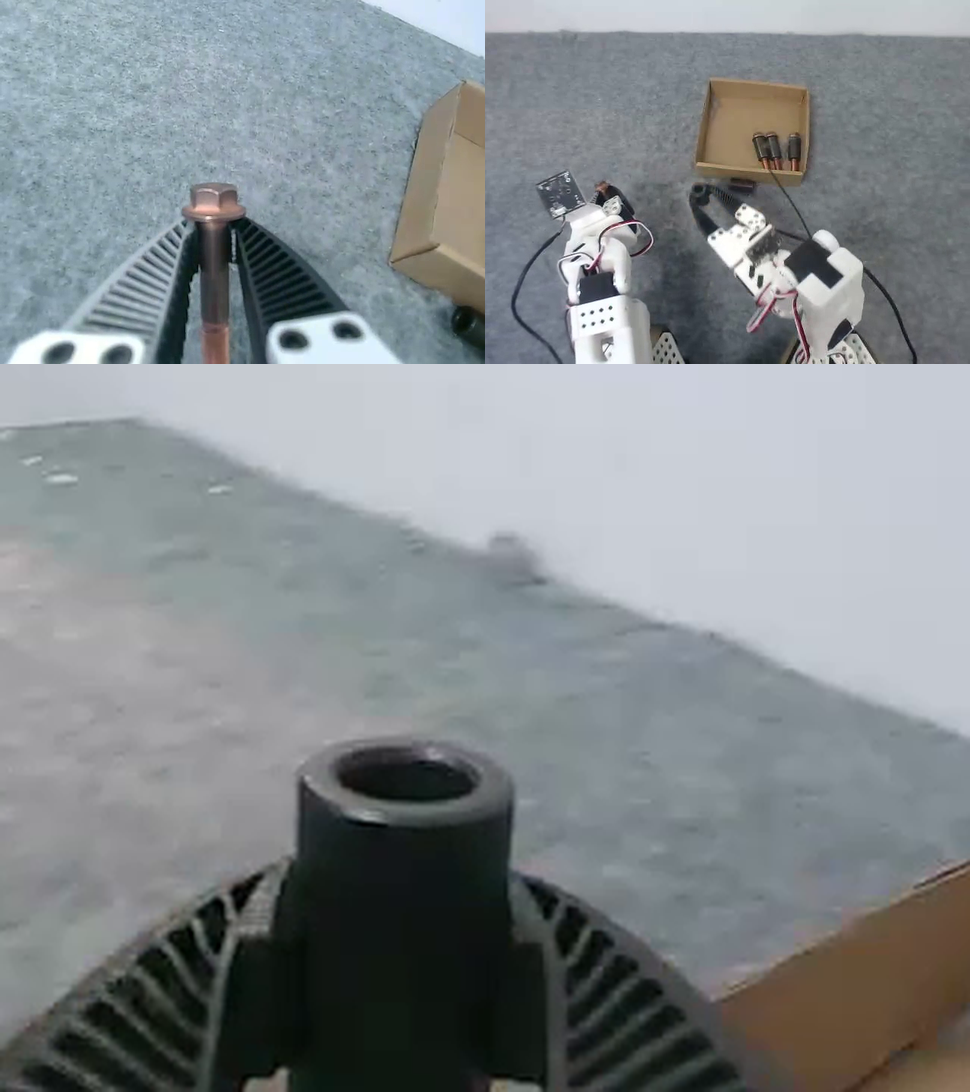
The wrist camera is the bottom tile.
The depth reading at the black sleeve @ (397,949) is 4 inches.
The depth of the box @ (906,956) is 10 inches.
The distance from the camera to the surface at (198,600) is 19 inches.
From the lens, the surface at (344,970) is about 5 inches away.
